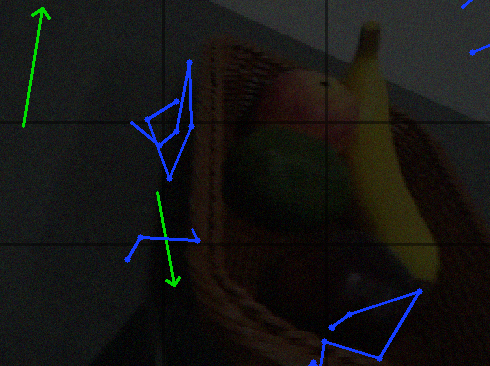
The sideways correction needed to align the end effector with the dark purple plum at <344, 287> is 0.080 meters to the right.
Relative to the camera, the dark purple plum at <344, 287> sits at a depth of 0.262 meters.
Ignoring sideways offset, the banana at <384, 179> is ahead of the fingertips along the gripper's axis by 0.258 meters.
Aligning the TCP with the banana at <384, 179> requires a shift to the right.
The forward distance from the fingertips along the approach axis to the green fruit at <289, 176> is 0.209 meters.
